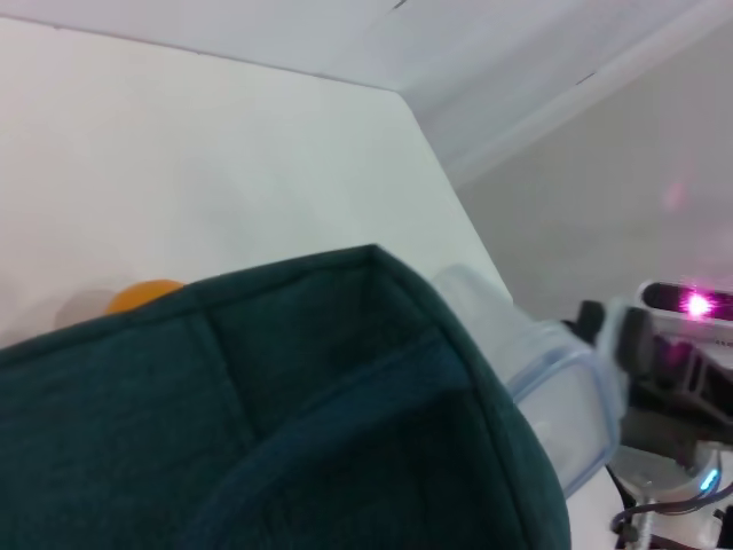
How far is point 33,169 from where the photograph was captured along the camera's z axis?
388 millimetres

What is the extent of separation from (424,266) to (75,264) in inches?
15.93

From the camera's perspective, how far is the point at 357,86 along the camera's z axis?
0.772 m

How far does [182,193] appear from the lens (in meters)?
0.475

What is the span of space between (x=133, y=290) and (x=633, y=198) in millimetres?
1275

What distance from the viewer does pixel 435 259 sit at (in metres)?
0.746

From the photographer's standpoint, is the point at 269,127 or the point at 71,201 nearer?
the point at 71,201

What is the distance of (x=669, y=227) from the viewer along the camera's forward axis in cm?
141.6

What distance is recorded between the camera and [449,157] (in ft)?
4.193

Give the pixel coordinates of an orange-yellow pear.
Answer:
(143,296)

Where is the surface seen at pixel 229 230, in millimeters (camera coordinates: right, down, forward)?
(-92, -34, 496)

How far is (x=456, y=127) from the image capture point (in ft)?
3.619

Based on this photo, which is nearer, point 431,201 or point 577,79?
point 431,201

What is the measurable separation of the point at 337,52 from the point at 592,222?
37.54 inches

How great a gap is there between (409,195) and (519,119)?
549mm

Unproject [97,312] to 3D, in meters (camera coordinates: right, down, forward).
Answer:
(-0.140, 0.018, 0.377)

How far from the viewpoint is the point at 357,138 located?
28.45 inches
